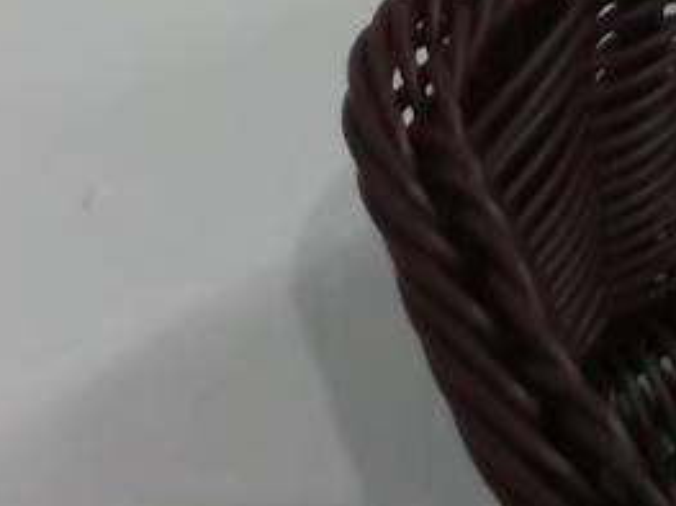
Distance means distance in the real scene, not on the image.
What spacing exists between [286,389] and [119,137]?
0.251 feet

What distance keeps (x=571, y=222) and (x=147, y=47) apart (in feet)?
0.417

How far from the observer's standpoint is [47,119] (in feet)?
1.217

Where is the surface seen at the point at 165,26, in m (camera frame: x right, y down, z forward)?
(-0.042, -0.055, 0.380)

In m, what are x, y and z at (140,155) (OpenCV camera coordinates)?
(-0.046, -0.023, 0.363)

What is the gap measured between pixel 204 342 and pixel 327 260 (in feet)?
0.105

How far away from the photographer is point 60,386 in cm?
33.9

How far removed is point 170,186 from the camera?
35.8 centimetres

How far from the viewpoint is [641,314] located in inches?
13.22

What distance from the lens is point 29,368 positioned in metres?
0.342

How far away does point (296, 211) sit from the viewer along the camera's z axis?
35.2 centimetres

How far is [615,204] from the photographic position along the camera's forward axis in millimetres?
307

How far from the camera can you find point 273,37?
374 millimetres

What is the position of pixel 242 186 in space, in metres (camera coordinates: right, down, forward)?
(-0.022, -0.015, 0.356)

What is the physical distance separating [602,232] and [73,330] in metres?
0.116

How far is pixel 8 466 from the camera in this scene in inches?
13.07

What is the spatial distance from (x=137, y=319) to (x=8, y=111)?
0.066 meters
